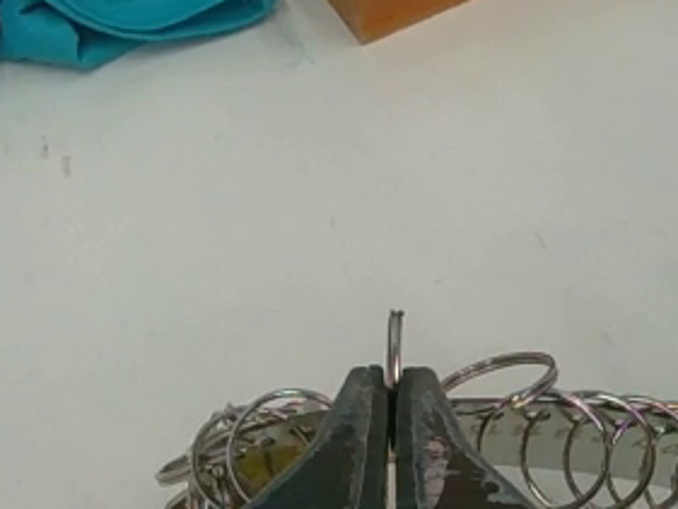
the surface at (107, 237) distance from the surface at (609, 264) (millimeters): 178
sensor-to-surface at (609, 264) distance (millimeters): 306
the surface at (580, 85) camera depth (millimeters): 354
